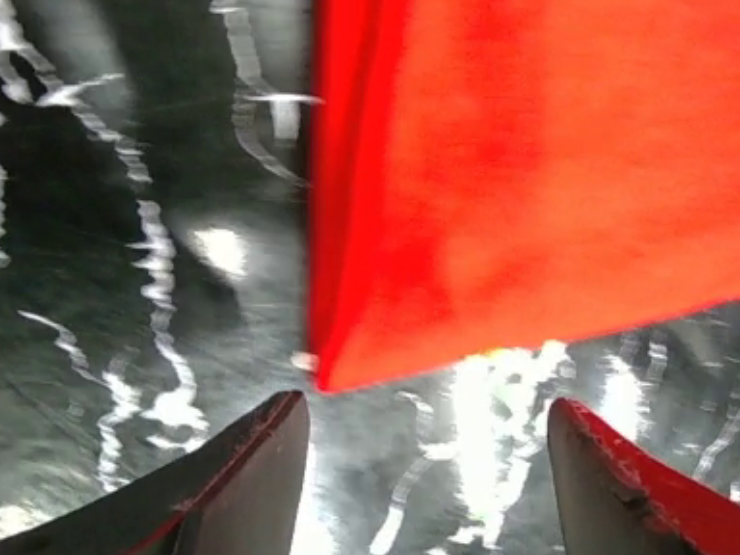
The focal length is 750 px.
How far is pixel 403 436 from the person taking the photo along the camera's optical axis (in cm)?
20.1

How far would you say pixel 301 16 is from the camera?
0.14 m

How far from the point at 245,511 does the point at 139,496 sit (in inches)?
0.66

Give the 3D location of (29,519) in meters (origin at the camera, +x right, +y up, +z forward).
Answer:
(-0.072, -0.051, 0.162)

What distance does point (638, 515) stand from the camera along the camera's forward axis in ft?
0.28

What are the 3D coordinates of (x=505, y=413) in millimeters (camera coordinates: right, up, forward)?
(40, -40, 215)

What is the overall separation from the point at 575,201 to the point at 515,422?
0.07 meters

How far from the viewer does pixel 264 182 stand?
14.9 cm

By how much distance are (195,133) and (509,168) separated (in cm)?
6.7

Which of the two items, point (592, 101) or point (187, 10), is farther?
point (592, 101)

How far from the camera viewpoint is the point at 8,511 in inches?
6.25

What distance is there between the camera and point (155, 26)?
12.8 centimetres

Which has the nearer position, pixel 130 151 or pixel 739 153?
pixel 130 151

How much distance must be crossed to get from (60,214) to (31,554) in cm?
7.9

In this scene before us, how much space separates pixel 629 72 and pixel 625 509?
111 millimetres

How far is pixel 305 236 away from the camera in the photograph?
15.9 centimetres

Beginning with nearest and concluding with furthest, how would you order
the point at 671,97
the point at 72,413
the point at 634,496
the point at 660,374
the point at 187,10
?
1. the point at 634,496
2. the point at 187,10
3. the point at 72,413
4. the point at 671,97
5. the point at 660,374

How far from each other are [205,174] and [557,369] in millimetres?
121

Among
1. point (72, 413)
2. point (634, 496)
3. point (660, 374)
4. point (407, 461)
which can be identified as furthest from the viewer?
point (660, 374)

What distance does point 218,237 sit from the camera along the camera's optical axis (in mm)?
151

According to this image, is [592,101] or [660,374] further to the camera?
[660,374]

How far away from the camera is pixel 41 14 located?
0.12 metres

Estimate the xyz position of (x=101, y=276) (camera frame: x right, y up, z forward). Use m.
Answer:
(-0.050, 0.000, 0.144)
